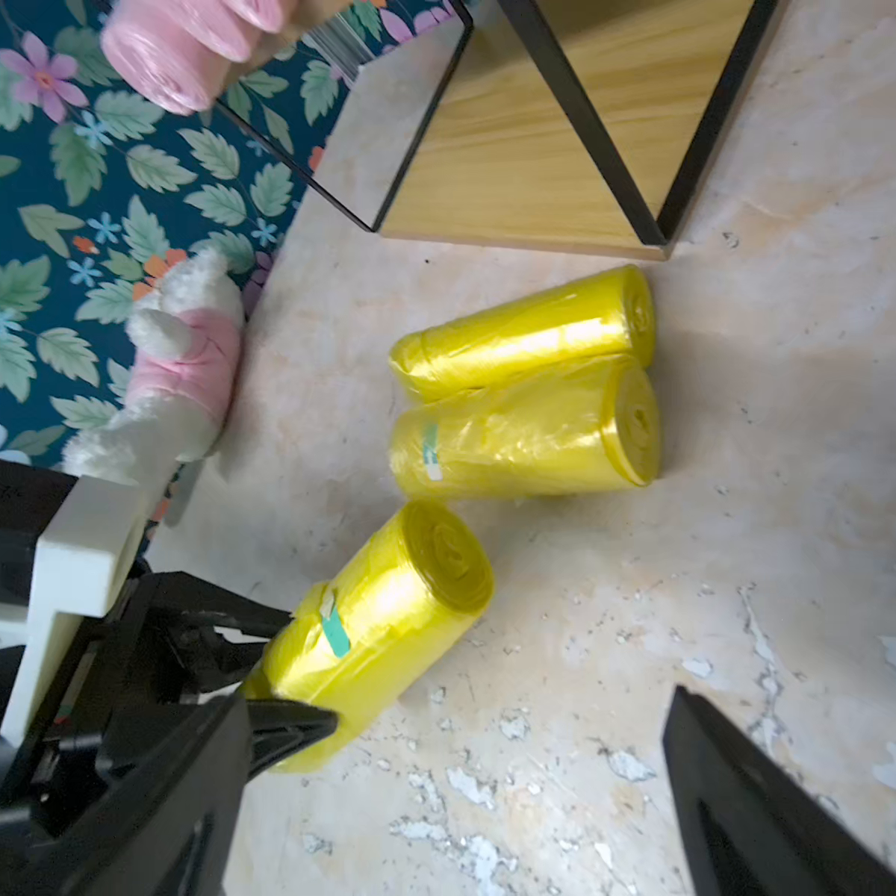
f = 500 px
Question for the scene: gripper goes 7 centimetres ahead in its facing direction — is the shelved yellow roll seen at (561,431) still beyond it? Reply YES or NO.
YES

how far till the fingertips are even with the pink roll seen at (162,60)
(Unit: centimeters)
24.1 centimetres

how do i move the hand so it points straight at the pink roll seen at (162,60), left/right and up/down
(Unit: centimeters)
14.5 centimetres left / 13.4 centimetres up

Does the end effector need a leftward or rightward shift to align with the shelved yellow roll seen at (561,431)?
right

